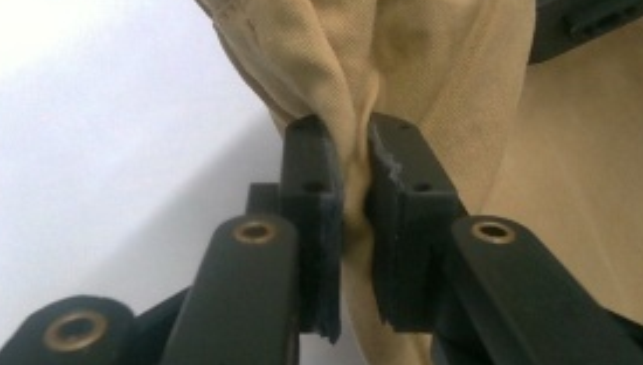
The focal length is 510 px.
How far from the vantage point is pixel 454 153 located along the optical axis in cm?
11.7

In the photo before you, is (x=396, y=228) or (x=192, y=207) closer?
(x=396, y=228)

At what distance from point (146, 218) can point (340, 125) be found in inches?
4.18

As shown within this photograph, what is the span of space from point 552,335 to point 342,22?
69 millimetres

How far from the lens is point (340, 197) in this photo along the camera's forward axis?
0.282 ft

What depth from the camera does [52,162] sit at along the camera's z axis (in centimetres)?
18.2

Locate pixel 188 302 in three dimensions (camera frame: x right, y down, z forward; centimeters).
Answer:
(-1.6, 1.5, 6.1)

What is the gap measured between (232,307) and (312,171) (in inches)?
1.32

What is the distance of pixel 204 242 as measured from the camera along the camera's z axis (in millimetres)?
178

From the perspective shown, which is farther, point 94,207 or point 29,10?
point 29,10

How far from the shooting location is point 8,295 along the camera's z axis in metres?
0.157

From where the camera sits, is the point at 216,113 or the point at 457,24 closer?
the point at 457,24

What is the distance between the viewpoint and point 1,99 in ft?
0.622

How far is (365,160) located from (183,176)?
107mm

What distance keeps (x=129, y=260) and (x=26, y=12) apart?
12.0 cm

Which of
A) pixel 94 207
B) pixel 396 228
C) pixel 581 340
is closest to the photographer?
pixel 581 340

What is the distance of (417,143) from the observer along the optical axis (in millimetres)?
96

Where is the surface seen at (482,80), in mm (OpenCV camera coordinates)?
(36, -23, 116)

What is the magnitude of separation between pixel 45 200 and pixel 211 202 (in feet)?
0.189

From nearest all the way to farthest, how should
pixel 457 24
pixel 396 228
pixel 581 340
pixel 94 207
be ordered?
pixel 581 340, pixel 396 228, pixel 457 24, pixel 94 207

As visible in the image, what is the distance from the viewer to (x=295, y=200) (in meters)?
0.082

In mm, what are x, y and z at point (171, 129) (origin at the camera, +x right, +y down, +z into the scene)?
(-59, -20, 198)

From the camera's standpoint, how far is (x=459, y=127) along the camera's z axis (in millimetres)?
116
